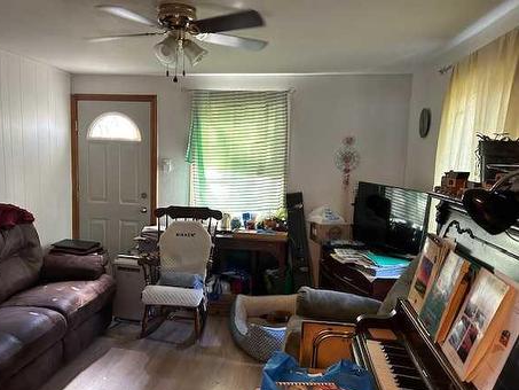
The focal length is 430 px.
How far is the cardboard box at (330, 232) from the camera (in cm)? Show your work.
Opposite edges: (308, 232), (351, 233)
True span ≈ 40.4 cm
Span in the image = √((351 − 308)² + (233 − 232)²) = 43 px
Distance from the camera = focal length × true span / span in the image = 430 × 40.4 / 43 = 404.0 cm
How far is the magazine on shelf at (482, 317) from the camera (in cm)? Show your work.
Opposite edges: (508, 279), (459, 377)
True span ≈ 30.6 cm
Span in the image = √((508 − 459)² + (377 − 279)²) = 110 px
Distance from the camera = focal length × true span / span in the image = 430 × 30.6 / 110 = 119.6 cm
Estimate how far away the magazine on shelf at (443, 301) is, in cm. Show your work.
Opposite edges: (464, 259), (427, 332)
True span ≈ 28.1 cm
Span in the image = √((464 − 427)² + (332 − 259)²) = 82 px
Distance from the camera = focal length × true span / span in the image = 430 × 28.1 / 82 = 147.4 cm
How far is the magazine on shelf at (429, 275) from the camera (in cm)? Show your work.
Opposite edges: (447, 238), (411, 306)
True span ≈ 30.4 cm
Span in the image = √((447 − 411)² + (306 − 238)²) = 77 px
Distance from the camera = focal length × true span / span in the image = 430 × 30.4 / 77 = 169.8 cm
